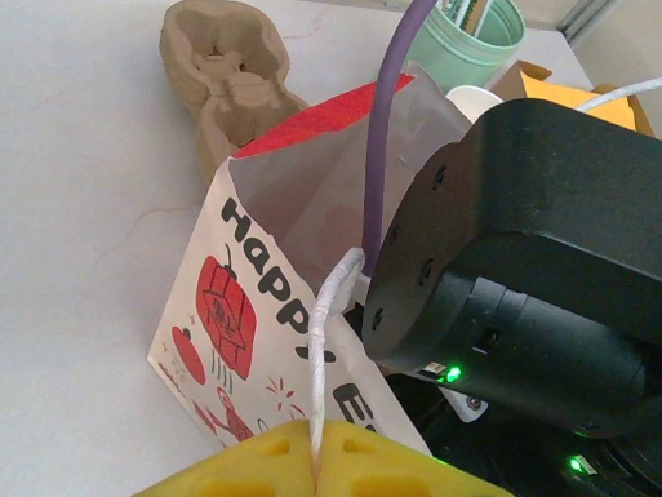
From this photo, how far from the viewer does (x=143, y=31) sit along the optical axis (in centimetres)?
52.5

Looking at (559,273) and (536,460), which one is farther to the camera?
(536,460)

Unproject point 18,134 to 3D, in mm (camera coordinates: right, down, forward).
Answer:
(-267, -97, 421)

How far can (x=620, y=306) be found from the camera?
0.10 meters

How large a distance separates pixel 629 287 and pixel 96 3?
1.909 ft

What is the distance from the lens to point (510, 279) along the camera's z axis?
9.6 centimetres

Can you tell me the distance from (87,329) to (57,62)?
26.6 centimetres

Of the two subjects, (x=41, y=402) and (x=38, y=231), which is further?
(x=38, y=231)

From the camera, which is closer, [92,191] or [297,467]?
[297,467]

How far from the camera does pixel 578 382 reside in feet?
0.35

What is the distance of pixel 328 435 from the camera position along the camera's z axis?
3.26 inches

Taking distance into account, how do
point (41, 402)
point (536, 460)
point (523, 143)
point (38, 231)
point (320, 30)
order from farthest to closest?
point (320, 30)
point (38, 231)
point (41, 402)
point (536, 460)
point (523, 143)

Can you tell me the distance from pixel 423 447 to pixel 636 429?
0.06 metres

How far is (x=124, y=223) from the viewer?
420 mm

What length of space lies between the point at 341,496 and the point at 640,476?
0.400 feet

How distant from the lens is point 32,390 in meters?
0.34

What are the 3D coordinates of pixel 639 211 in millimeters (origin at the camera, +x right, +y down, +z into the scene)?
(57, -7, 96)

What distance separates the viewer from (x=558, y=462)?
168 millimetres

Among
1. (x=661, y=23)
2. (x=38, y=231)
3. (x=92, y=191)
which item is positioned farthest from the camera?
(x=661, y=23)

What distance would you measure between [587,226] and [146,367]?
0.35m

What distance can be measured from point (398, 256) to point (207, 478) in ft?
0.25

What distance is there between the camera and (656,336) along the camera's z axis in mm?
100

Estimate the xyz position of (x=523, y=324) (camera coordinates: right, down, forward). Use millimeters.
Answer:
(38, 15, 102)
